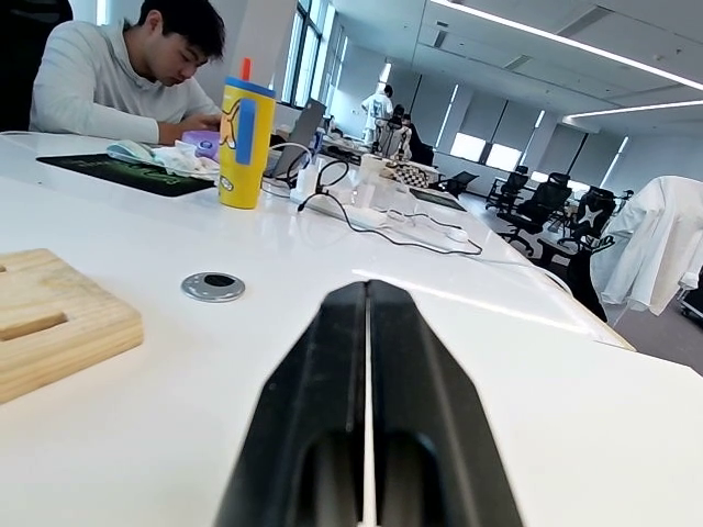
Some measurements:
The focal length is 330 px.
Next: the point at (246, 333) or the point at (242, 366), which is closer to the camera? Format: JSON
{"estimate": "point at (242, 366)"}
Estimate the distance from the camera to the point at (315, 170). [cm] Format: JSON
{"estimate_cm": 78}
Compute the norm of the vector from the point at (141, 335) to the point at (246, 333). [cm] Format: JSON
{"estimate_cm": 8}
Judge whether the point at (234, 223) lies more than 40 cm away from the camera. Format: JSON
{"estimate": true}
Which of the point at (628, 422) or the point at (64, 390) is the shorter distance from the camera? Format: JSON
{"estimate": "point at (64, 390)"}
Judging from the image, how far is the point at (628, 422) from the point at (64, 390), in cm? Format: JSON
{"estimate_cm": 45}
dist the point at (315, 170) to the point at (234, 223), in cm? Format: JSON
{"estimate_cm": 30}
